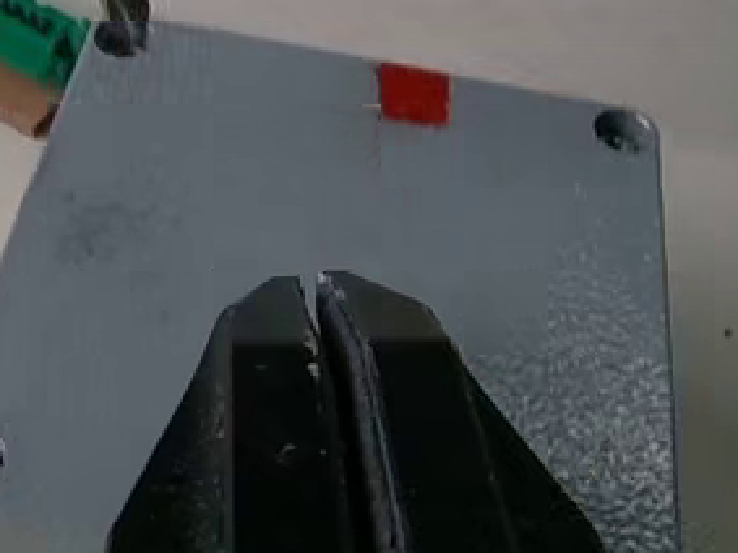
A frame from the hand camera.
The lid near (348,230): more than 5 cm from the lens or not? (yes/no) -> yes
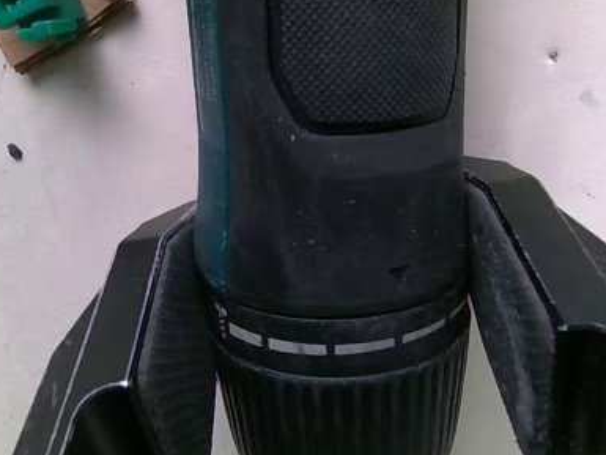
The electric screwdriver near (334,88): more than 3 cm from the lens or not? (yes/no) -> yes
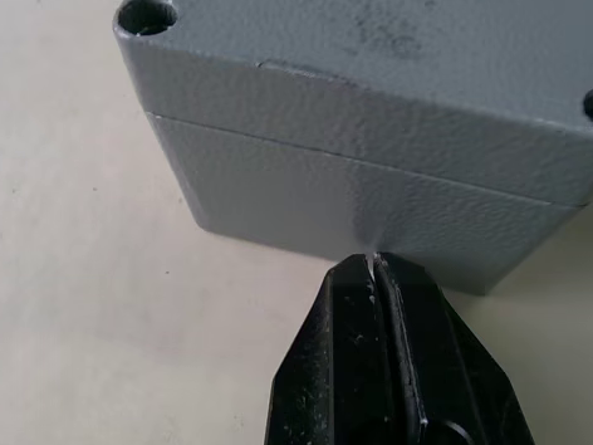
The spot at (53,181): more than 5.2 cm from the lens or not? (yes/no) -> yes
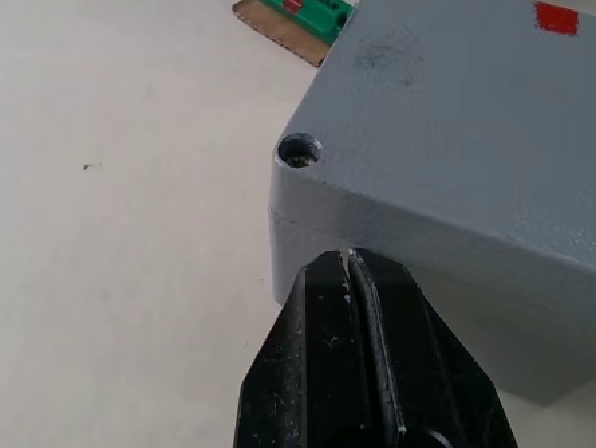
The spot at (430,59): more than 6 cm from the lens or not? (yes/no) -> yes
